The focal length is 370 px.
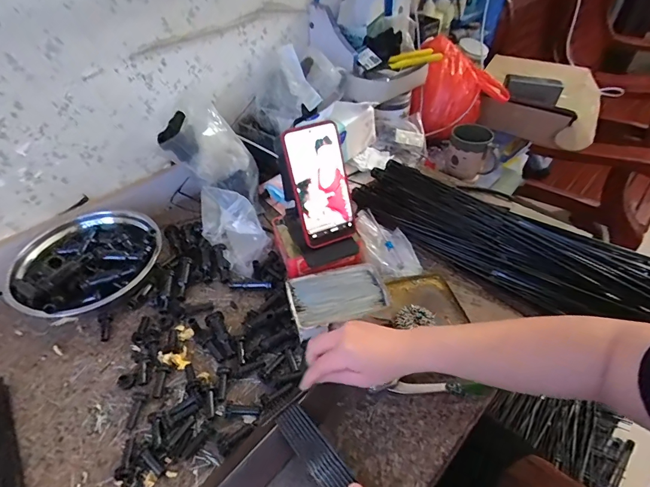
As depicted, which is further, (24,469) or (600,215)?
(600,215)

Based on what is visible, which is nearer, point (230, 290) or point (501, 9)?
point (230, 290)

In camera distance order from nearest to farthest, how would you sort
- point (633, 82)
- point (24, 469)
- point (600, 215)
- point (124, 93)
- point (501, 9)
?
point (24, 469) → point (124, 93) → point (501, 9) → point (600, 215) → point (633, 82)

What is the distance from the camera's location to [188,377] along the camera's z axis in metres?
0.454

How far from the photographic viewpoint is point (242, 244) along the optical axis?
23.62 inches

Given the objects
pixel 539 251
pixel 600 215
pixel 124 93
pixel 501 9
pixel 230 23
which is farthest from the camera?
pixel 600 215

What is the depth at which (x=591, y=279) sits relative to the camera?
496 millimetres

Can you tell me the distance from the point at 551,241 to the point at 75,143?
74.0cm

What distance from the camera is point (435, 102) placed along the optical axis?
906 millimetres

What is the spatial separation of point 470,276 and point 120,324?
0.510 meters

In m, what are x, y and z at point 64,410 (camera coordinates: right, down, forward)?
(-0.301, 0.193, 0.429)

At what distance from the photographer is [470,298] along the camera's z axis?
54.0 cm

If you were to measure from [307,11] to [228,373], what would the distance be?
0.746 m

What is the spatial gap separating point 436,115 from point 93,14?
2.413 feet

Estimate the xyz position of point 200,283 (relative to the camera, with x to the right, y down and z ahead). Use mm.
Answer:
(-188, 61, 560)

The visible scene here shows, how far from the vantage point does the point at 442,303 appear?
0.529 meters

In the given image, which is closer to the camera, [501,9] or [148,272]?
[148,272]

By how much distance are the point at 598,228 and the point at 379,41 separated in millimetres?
1096

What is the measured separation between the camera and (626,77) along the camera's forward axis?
5.056 feet

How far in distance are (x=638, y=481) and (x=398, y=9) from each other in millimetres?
1279

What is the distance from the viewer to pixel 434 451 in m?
0.391

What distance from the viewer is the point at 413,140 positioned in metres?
0.799

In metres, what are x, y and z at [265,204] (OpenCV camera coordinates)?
(-0.114, -0.074, 0.711)
